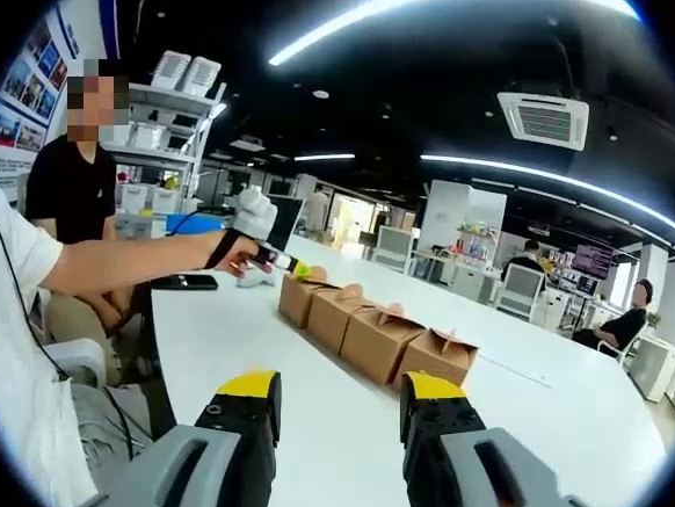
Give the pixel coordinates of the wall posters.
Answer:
(21, 96)

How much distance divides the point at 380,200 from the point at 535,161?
3.386 metres

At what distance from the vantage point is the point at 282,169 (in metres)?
5.386

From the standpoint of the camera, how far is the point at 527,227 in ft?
14.313

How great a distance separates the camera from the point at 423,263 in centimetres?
443.2

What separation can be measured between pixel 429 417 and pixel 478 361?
0.502 meters

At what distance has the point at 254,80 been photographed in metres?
2.766

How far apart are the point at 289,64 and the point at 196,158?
172.9cm

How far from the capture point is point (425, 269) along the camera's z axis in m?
4.463

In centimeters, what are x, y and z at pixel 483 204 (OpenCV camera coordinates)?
(262.8, -90.0, 379.1)

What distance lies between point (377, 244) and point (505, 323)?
8.010 ft

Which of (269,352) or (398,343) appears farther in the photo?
(269,352)

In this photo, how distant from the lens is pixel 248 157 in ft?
17.220

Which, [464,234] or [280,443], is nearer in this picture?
[280,443]

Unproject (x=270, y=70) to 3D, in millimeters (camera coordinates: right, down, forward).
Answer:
(-890, -2445, 2477)

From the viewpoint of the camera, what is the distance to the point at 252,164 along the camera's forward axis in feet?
17.666

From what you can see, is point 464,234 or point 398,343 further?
point 464,234

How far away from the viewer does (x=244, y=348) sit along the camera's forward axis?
34.8 centimetres
